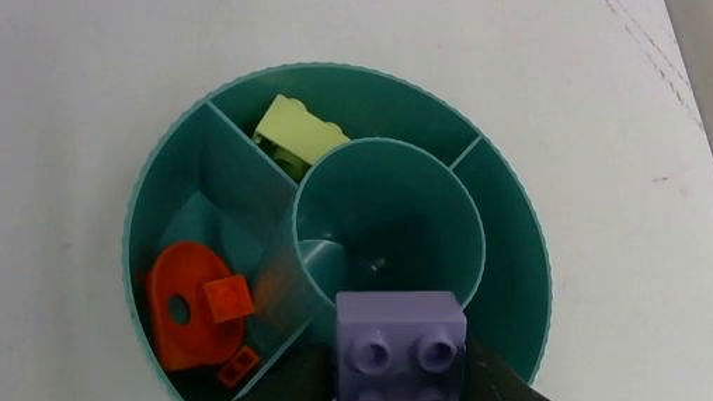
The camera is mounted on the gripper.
> If only the left half of the picture were kept, would the part of the round teal plastic dish at (211, 188) be cropped out?
No.
> Suppose a robot drags the round teal plastic dish at (211, 188) a little to the left. Relative to the image, is that away from the centre or toward the centre?
Away from the centre.
> Which of the small yellow lego at (301, 138) or the lilac two-by-two plastic brick at (402, 341) would a ball rolled straight from the camera at constant speed take longer to hit, if aimed at each in turn?
The small yellow lego.
